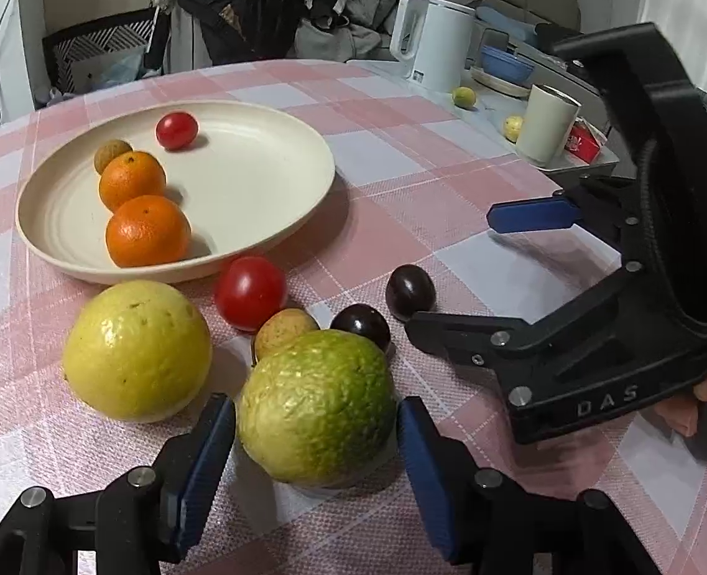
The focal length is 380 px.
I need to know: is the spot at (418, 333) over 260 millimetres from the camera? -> No
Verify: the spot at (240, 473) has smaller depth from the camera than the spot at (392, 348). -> Yes
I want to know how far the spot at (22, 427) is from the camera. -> 102 millimetres
